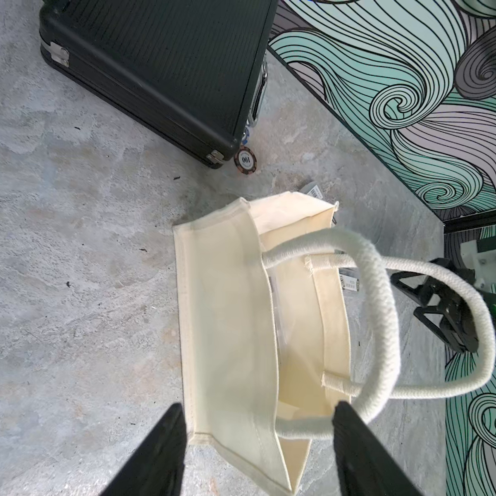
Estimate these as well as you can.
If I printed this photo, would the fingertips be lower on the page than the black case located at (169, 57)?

Yes

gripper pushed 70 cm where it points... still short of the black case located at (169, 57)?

No

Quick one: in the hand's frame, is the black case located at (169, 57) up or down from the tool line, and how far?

Up 13.0 cm

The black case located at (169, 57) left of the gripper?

Yes

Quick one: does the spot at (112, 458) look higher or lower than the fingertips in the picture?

Lower

